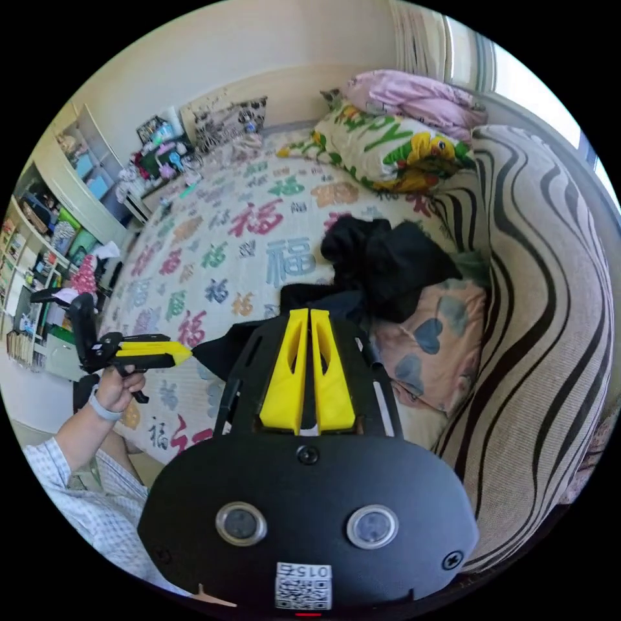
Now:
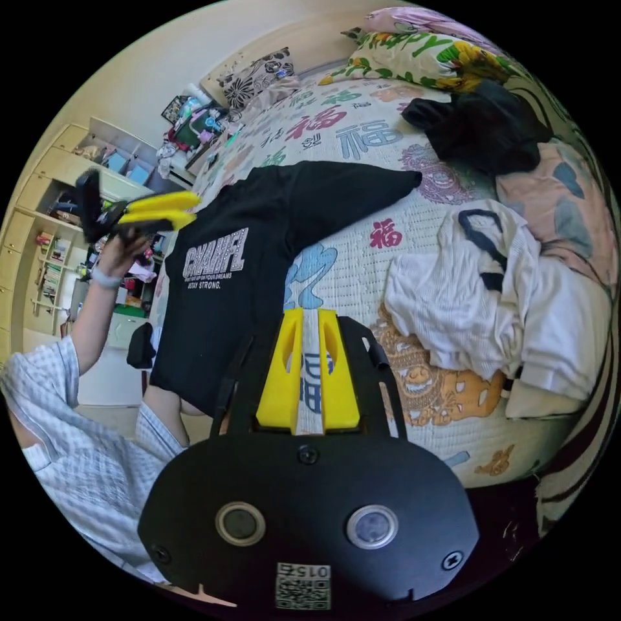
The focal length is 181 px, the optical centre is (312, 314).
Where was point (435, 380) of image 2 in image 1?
hidden
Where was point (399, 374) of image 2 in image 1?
hidden
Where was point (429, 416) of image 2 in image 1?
hidden
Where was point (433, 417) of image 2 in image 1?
hidden
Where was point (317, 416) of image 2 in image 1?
hidden
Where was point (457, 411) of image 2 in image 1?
hidden
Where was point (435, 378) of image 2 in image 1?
hidden
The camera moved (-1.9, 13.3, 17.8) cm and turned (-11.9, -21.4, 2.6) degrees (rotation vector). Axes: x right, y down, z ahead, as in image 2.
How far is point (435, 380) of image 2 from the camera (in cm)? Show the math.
In image 1: hidden, so can't triangulate
Depth ≈ 17.5 cm
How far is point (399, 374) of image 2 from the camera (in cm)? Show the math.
In image 1: hidden, so can't triangulate
Depth ≈ 19.2 cm
